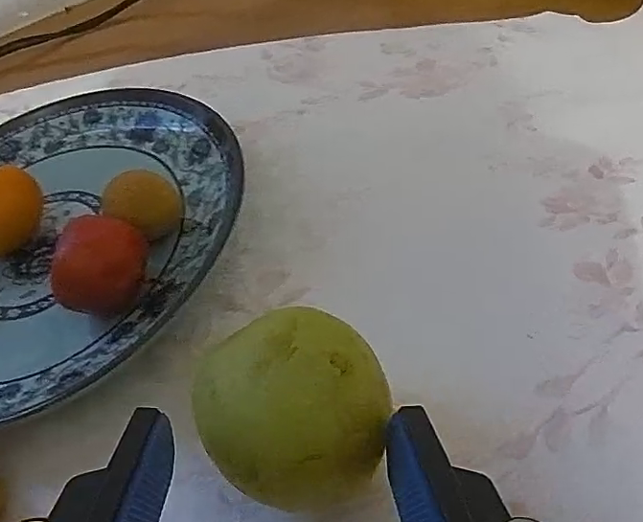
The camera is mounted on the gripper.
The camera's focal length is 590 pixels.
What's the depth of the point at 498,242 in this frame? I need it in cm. about 18.4 cm
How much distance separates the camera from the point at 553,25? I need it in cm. about 28.7 cm
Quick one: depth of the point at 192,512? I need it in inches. about 5.5 in
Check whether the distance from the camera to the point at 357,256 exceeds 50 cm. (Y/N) N
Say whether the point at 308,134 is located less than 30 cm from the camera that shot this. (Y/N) Y
